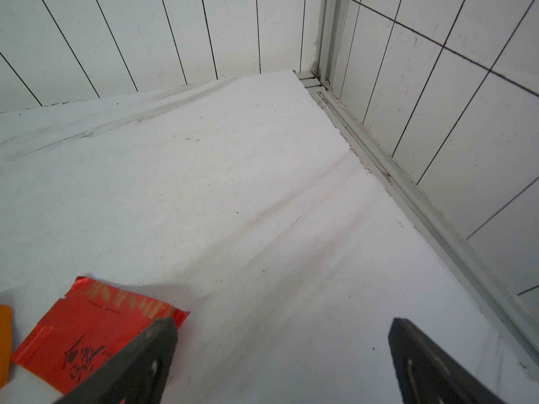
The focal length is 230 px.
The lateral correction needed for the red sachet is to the left.
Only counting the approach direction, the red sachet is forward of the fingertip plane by forty millimetres.
